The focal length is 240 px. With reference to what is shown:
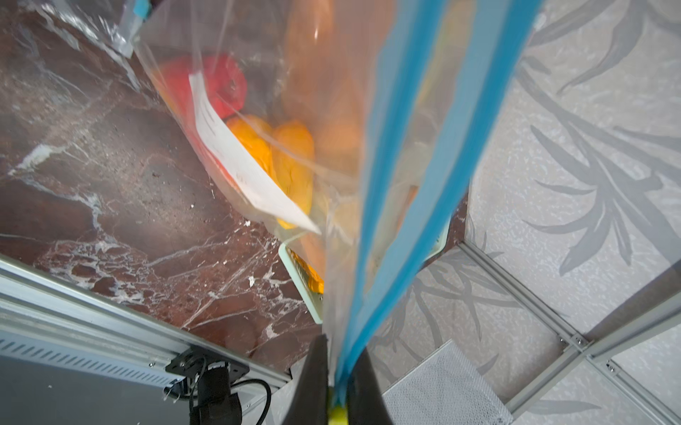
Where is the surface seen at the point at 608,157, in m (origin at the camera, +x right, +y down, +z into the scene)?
(0.424, -0.081, 0.373)

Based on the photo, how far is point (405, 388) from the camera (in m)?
0.665

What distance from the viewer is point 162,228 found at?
330 millimetres

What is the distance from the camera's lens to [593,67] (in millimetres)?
335

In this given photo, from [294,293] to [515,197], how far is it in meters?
0.565

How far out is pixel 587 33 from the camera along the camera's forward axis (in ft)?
1.055

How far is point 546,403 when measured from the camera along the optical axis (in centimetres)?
57.1

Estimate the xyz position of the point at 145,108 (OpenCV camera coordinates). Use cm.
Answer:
(-20.6, -10.3, 25.4)

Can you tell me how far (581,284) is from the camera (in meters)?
0.534

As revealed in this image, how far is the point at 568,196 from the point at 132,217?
0.726 metres

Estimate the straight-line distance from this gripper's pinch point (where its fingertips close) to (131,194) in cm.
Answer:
32.8

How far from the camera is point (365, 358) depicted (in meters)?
0.080

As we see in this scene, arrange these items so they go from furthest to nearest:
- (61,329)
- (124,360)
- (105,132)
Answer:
(124,360) → (61,329) → (105,132)

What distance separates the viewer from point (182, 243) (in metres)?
0.354

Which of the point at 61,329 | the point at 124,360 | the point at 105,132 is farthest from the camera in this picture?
the point at 124,360

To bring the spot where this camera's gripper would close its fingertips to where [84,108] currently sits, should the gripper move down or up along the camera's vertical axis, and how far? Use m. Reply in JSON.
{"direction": "up", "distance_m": 0.145}

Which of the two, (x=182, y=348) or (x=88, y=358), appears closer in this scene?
(x=88, y=358)

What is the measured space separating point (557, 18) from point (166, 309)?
0.737 metres

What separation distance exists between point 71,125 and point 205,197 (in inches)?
5.52

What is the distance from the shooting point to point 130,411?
50.2cm

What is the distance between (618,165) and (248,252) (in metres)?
0.611

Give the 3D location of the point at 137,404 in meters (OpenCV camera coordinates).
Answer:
(-0.428, 0.383, 0.503)

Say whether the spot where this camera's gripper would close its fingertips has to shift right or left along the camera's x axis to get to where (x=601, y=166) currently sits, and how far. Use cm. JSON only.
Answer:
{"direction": "right", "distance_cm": 42.9}

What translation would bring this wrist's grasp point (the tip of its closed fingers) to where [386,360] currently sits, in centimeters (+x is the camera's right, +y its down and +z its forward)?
(14.4, 37.5, 63.4)

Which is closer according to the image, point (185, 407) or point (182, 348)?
point (182, 348)

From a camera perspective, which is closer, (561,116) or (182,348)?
(561,116)

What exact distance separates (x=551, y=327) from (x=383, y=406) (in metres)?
0.852
